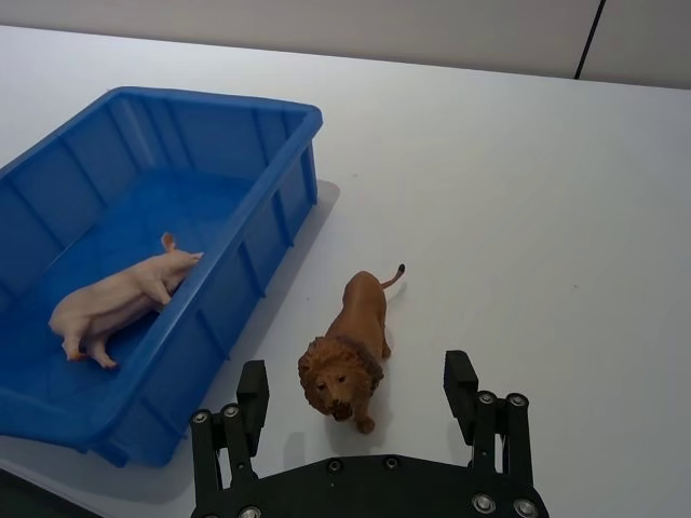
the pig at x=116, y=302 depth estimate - 24.2 cm.
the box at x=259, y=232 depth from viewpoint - 24.9 cm.
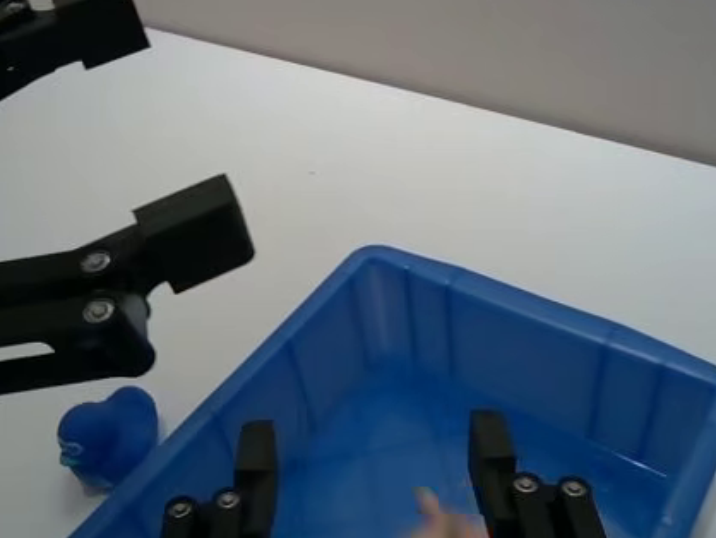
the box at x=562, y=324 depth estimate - 28.4 cm.
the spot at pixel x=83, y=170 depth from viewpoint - 56.5 cm.
